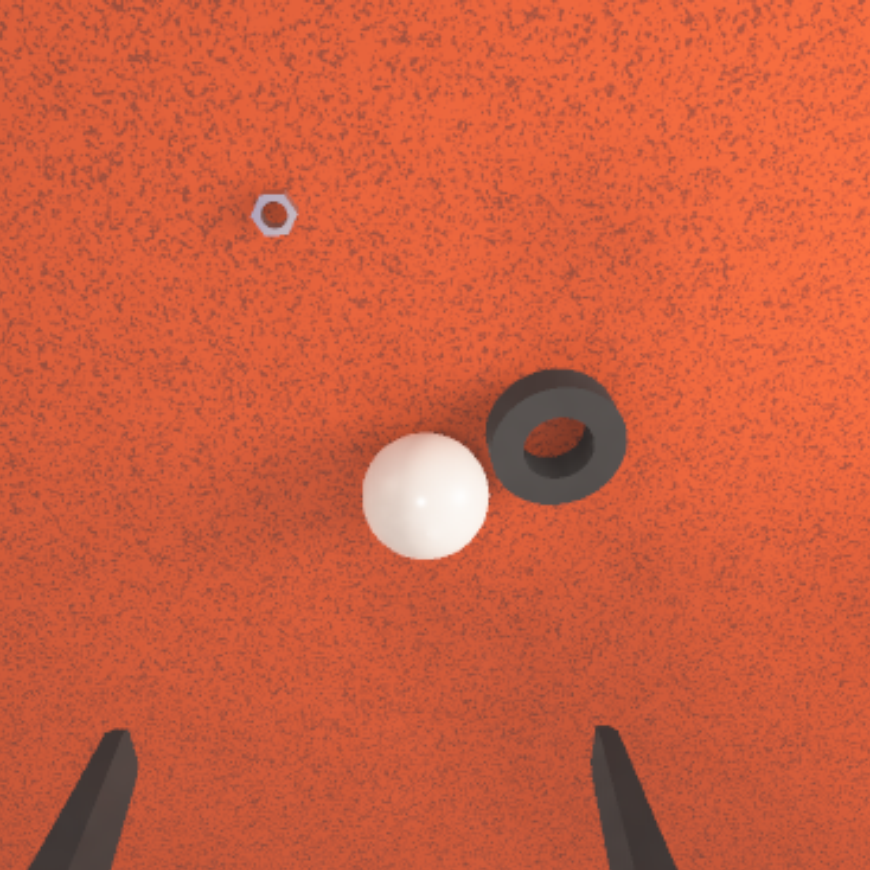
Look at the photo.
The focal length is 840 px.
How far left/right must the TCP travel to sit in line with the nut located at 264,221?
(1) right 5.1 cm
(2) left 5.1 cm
2
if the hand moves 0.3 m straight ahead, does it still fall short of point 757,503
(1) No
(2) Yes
1
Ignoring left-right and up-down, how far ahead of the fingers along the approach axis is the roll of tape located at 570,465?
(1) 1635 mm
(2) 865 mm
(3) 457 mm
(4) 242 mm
4
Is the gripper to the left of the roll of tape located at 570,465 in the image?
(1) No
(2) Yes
2
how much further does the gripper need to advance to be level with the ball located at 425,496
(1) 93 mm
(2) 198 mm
2
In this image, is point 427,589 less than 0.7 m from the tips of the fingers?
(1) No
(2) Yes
2
